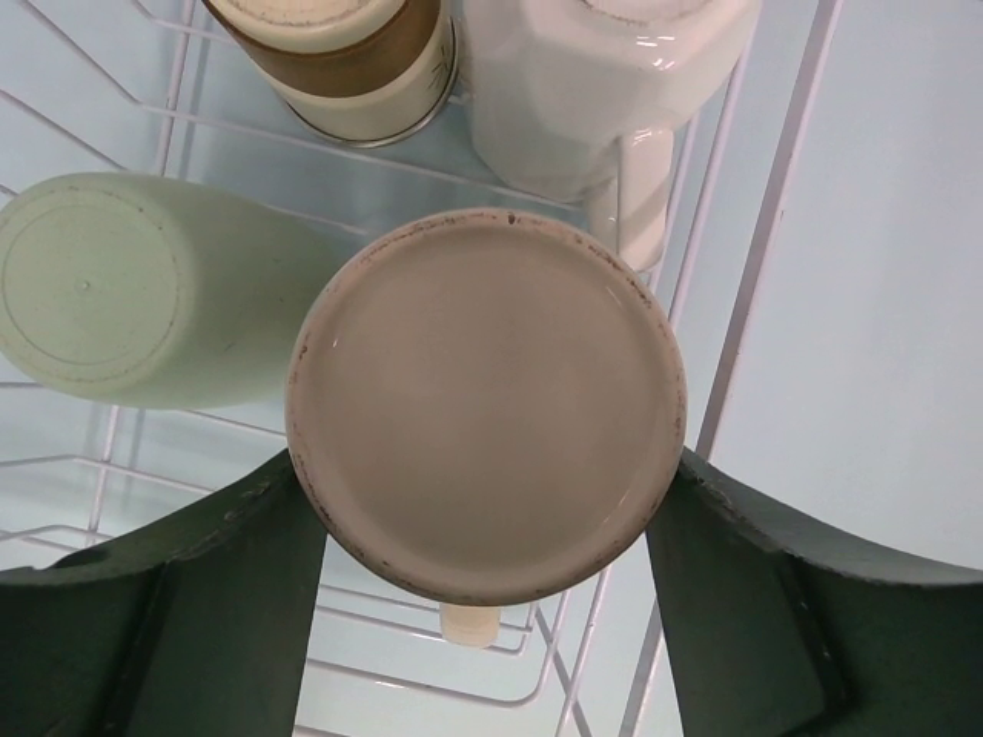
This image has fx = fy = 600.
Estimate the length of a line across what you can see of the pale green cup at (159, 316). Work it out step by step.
Physical size: about 6.0 cm
Edges: (147, 406), (179, 181)
Size in pixels = sqrt((179 - 147)^2 + (406 - 181)^2) = 227 px
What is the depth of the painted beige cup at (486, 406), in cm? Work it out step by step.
Physical size: about 7.2 cm
Edges: (309, 495), (664, 318)
Size in pixels = sqrt((664 - 309)^2 + (495 - 318)^2) = 397 px
Depth = focal length * physical size / size in pixels = 600 * 7.2 / 397 = 10.9 cm
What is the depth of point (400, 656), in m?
0.282
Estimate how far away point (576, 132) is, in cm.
16.2
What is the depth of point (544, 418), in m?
0.110
